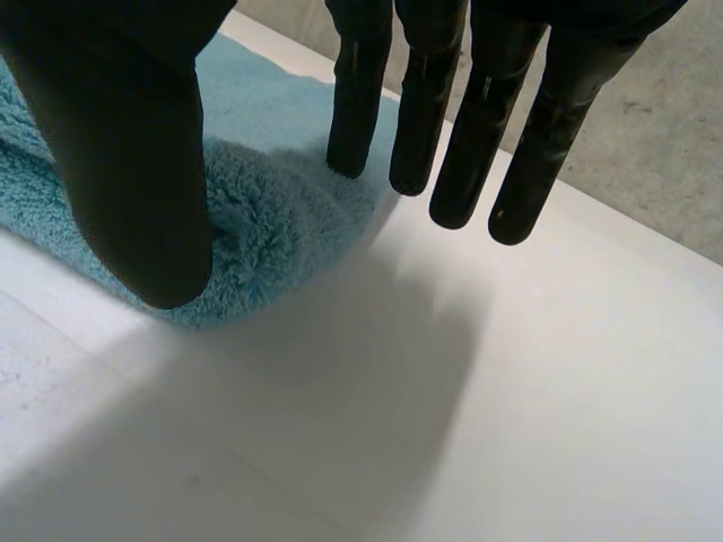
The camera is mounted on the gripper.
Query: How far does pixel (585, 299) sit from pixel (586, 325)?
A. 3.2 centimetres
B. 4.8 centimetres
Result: A.
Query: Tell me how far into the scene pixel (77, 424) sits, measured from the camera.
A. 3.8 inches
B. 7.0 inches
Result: A.
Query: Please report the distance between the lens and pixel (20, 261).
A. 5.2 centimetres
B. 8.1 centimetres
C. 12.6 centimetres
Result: C.
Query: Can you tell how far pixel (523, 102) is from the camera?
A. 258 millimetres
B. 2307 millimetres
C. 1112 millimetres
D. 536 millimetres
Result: D.
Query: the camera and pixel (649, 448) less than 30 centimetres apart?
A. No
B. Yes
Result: B.
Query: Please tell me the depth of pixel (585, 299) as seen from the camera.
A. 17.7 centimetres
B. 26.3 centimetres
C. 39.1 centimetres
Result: B.
